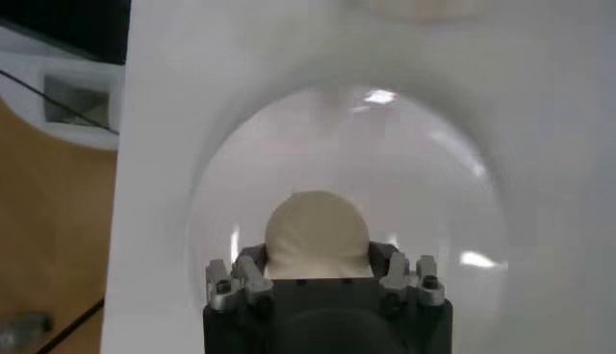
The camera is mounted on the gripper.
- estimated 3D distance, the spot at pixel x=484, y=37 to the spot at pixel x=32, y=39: 39 inches
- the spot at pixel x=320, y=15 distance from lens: 13 inches
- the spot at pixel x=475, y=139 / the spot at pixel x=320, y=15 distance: 8 inches
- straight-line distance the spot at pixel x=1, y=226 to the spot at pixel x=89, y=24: 31 inches
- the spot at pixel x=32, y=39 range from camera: 31 inches
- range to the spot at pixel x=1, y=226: 41 inches
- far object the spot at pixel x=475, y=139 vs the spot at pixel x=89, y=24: the spot at pixel x=89, y=24
